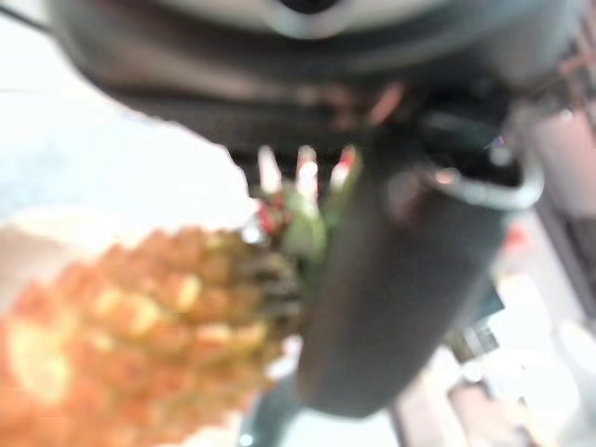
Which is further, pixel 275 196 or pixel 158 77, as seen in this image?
pixel 275 196

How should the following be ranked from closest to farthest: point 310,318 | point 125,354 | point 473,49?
point 473,49 < point 310,318 < point 125,354

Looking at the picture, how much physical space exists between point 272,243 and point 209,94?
0.088 metres

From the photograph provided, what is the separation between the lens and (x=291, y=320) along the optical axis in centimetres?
12.3

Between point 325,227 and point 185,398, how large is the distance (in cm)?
8.7

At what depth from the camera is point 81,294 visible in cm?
14.7

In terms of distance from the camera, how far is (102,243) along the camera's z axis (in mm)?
195

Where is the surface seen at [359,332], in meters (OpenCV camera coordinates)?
(0.012, 0.025, 0.071)

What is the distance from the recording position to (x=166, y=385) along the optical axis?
0.369 ft

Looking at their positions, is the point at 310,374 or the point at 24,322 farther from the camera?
the point at 24,322

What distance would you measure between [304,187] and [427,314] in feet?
0.254

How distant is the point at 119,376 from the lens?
0.111 m

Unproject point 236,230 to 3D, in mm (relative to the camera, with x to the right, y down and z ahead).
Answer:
(-37, -2, 138)

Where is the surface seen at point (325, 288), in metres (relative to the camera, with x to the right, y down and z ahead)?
(0.004, 0.014, 0.075)

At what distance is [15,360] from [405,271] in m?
0.145

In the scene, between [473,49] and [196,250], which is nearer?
[473,49]

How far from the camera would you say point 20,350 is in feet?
0.369

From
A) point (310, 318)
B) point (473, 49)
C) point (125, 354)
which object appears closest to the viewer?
point (473, 49)

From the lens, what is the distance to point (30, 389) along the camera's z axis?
9.3cm

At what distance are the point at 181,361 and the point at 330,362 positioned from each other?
2.90 inches

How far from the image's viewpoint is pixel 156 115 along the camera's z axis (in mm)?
59

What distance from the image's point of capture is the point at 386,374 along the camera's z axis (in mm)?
78

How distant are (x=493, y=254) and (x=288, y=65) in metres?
0.052
